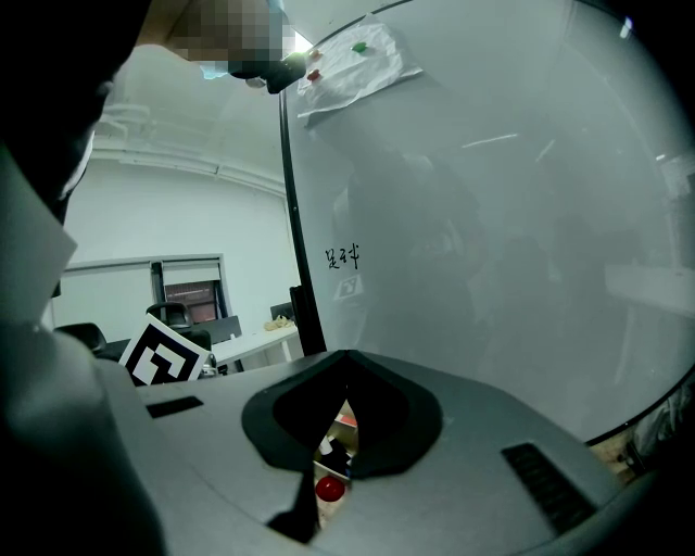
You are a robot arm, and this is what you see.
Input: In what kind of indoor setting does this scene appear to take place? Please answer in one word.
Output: Office
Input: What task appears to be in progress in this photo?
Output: Possibly writing on or wiping a board
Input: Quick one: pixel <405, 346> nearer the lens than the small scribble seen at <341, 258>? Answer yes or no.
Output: yes
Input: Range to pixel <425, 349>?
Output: 0.15 m
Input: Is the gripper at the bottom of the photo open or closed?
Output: Slightly open
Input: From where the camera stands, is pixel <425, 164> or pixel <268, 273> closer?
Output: pixel <425, 164>
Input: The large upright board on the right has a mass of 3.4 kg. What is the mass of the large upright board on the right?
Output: 3.4 kg
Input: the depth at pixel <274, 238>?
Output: 2.38 m
